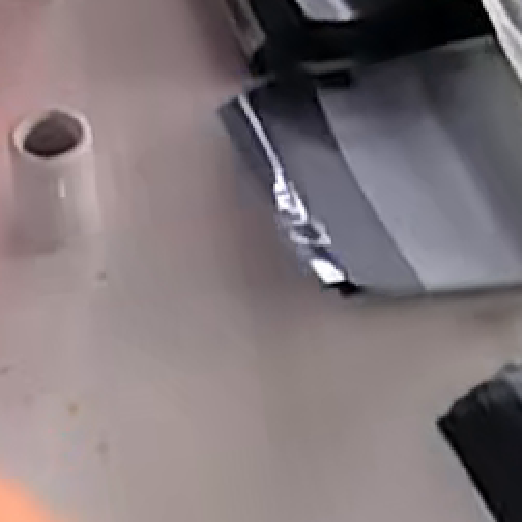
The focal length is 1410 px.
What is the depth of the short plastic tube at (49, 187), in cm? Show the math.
Opposite edges: (48, 108), (60, 247)
True size ≈ 6.9 cm
Size in the image = √((60 − 48)² + (247 − 108)²) = 140 px
Depth = focal length × true size ÷ size in the image = 1410 × 6.9 ÷ 140 = 69.5 cm
